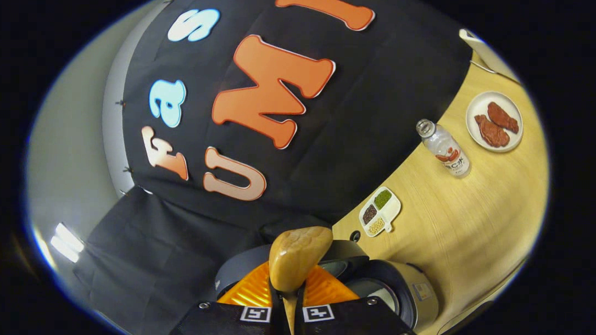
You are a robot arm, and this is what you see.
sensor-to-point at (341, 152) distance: 0.580 meters
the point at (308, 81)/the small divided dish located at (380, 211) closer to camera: the point at (308, 81)
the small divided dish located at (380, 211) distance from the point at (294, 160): 0.362 meters
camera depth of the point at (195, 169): 0.695 meters
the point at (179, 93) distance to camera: 0.480 meters
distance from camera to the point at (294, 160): 0.617 meters
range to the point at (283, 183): 0.692 meters
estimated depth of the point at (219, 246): 0.754 meters
